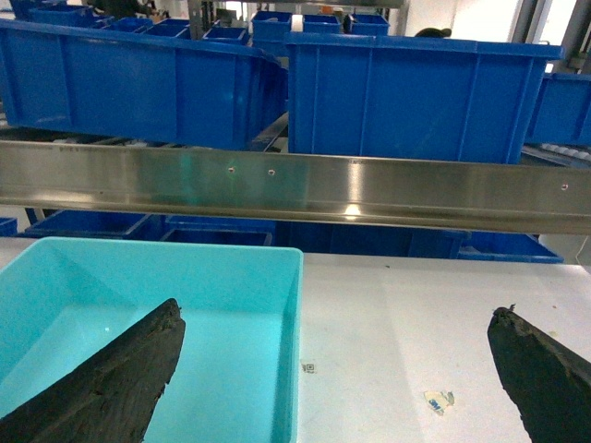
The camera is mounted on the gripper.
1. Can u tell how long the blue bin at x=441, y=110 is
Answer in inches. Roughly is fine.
12 in
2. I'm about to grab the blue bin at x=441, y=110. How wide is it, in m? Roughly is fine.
0.15 m
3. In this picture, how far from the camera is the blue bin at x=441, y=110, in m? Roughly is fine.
0.49 m
